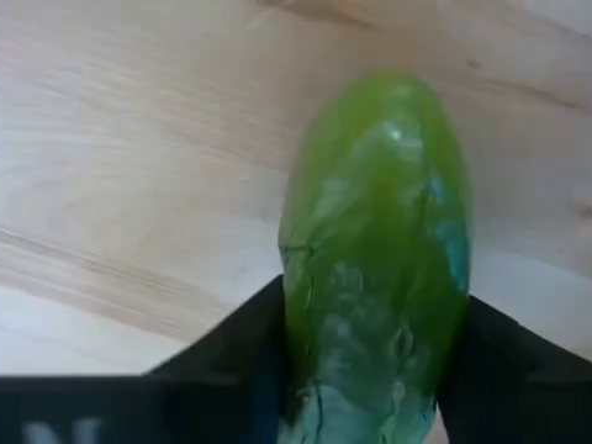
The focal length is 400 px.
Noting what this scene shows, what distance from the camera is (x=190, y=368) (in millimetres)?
59

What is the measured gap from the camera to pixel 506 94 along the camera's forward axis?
0.072 m

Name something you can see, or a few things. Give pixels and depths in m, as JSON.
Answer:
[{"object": "green cucumber", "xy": [378, 234], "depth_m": 0.068}]

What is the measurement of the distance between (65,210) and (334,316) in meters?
0.074

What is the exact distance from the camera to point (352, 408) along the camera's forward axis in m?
0.077

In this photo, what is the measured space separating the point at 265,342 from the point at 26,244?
8.2 cm

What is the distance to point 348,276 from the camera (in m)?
0.070

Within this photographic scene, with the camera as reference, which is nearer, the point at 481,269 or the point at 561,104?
the point at 561,104

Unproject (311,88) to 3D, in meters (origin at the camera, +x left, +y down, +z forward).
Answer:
(-0.003, -0.026, 0.077)

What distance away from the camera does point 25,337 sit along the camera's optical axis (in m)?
0.135

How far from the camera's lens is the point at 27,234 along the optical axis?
10.9 cm

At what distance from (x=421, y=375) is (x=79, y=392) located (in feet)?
0.197

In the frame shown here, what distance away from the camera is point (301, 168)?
0.075m

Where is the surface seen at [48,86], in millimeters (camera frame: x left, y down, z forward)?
(52, -28, 85)

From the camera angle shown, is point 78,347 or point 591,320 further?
point 78,347

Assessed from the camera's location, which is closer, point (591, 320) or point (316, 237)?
point (316, 237)

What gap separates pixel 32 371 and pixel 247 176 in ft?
0.390

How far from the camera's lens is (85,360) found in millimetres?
138
